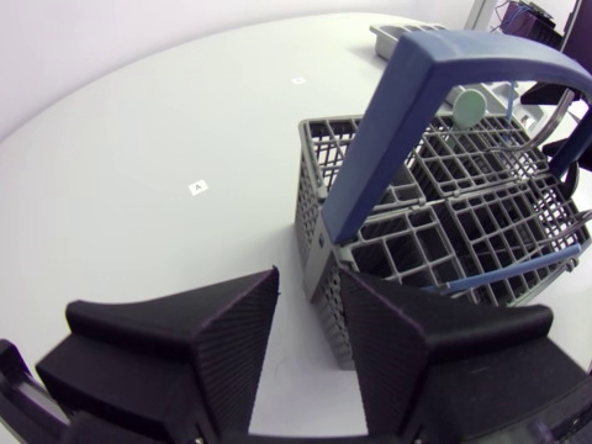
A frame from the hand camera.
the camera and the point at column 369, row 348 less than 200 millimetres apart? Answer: yes
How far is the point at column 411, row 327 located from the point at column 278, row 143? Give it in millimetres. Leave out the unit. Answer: 295
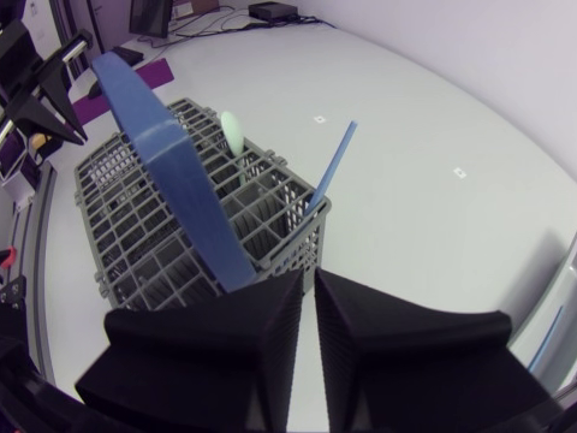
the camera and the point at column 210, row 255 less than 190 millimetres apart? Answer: yes
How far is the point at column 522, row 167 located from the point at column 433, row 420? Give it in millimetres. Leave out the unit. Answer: 496
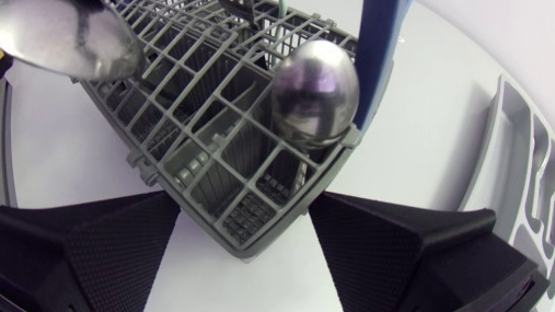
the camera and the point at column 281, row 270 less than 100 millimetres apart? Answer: no
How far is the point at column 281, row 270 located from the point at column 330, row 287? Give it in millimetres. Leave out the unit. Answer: 44
